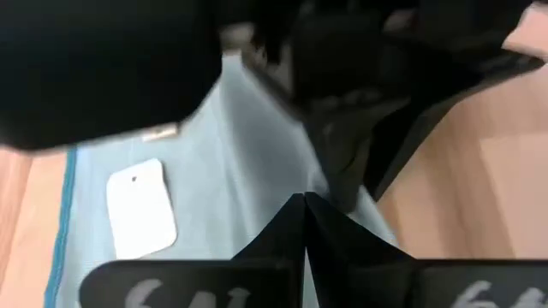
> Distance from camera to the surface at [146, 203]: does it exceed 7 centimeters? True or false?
true
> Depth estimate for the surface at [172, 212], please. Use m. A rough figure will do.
0.15 meters
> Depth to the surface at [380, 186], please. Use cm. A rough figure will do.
12 centimeters
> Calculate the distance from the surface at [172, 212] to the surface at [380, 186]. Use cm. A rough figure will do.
11 centimeters
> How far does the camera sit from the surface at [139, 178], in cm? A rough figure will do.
16 centimeters
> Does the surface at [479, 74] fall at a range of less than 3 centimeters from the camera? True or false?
false
